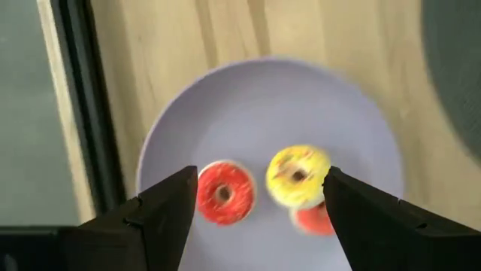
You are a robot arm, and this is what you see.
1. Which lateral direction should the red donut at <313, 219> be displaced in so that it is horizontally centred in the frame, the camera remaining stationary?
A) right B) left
B) left
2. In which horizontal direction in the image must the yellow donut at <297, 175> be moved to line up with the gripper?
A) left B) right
A) left
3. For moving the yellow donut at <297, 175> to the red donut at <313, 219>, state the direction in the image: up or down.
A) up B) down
B) down
